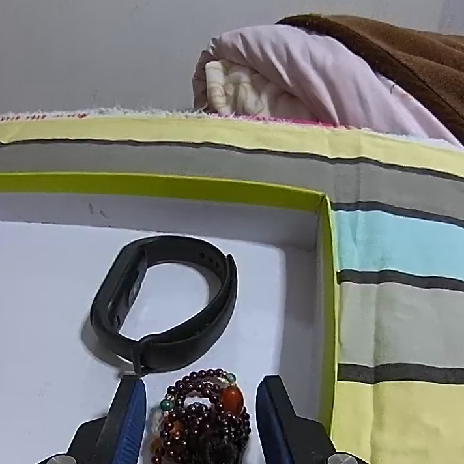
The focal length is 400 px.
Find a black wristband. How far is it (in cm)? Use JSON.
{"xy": [180, 345], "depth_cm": 14.5}
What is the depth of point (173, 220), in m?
0.20
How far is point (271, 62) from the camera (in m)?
0.45
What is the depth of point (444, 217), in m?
0.20
